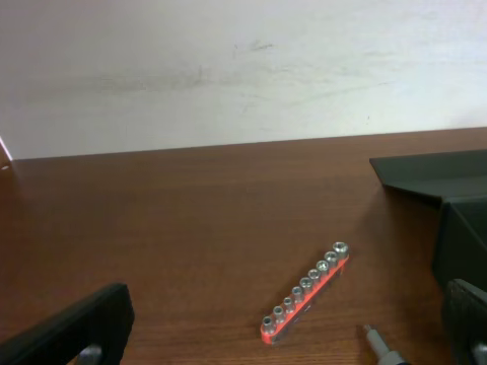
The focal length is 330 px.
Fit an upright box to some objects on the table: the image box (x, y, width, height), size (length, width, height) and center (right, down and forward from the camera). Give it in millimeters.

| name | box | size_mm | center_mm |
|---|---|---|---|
| red socket set | [261, 242, 88, 103] | [118, 20, 22] | [59, 101, 296] |

